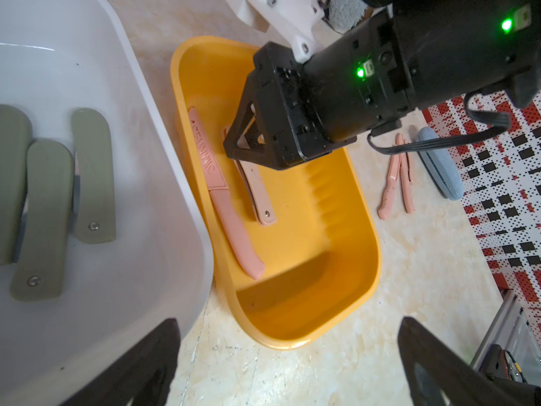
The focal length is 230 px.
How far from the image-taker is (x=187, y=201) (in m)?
0.150

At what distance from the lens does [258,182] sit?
0.233 metres

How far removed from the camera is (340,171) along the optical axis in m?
0.249

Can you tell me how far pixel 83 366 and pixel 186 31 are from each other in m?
0.303

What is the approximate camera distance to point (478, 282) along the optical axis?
438mm

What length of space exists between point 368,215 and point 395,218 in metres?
0.167

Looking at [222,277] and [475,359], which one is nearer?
[222,277]

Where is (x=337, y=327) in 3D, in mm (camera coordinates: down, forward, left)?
(129, 250, -76)

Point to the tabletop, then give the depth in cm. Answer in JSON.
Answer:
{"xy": [416, 281], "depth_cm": 34.1}

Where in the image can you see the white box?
(156, 158)

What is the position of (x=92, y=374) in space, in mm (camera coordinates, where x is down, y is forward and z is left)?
(98, 148, 108)

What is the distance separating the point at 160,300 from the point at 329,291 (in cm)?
15.3

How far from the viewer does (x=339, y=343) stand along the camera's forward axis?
0.802ft

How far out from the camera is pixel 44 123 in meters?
0.178

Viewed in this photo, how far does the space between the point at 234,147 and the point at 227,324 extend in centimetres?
14.1

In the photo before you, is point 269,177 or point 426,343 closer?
point 426,343

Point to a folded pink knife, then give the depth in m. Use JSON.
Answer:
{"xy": [261, 197], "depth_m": 0.230}

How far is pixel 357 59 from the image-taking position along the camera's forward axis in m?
0.119

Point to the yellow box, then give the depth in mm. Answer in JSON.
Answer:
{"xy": [311, 281], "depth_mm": 250}

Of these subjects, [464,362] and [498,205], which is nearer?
[464,362]

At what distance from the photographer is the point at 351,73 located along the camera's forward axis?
12.2cm

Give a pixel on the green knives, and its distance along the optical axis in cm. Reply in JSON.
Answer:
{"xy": [44, 218], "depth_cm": 15.9}

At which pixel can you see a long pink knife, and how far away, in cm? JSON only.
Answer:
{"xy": [227, 214], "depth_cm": 22.1}
